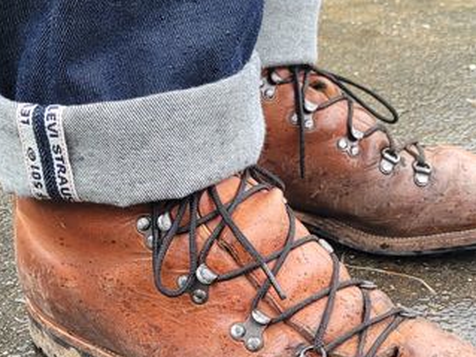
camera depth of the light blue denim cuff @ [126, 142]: 0.778 metres
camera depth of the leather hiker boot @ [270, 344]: 0.813 metres
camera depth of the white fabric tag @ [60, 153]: 0.780 metres
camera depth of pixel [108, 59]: 0.762 metres
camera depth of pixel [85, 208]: 0.820 metres
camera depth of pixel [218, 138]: 0.800 metres
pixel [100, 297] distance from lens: 0.846 metres
